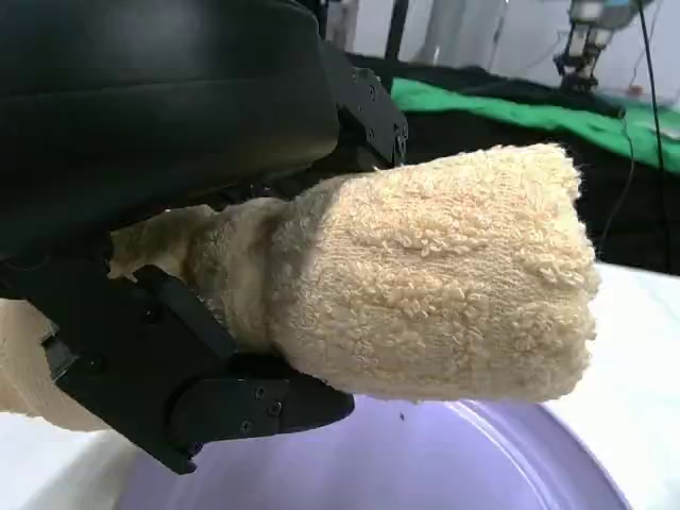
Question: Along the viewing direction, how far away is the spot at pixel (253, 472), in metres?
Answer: Roughly 0.182 m

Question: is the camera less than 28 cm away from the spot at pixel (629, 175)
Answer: No

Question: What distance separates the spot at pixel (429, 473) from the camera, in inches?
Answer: Roughly 7.6 in

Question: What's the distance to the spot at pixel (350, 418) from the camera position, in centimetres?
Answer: Roughly 21.7 cm

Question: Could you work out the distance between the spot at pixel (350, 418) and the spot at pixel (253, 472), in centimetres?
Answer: Roughly 5.6 cm

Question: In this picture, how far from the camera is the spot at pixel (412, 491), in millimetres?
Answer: Roughly 184 mm

